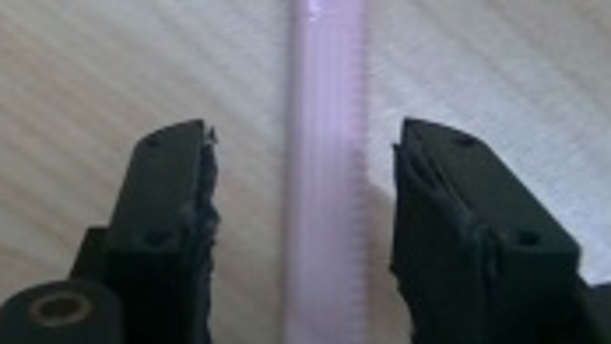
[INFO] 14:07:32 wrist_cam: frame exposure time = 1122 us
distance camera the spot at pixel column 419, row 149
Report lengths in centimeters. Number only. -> 9
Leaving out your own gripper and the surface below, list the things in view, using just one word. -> Strip
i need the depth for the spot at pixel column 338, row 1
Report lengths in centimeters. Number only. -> 13
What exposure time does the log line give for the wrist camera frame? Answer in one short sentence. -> The logged exposure time is 1122 us.
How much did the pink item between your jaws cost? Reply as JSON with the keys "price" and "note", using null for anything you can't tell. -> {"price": null, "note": "The price can't be told from the photo."}
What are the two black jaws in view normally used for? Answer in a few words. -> Gripping and holding objects
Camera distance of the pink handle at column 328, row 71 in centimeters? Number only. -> 13
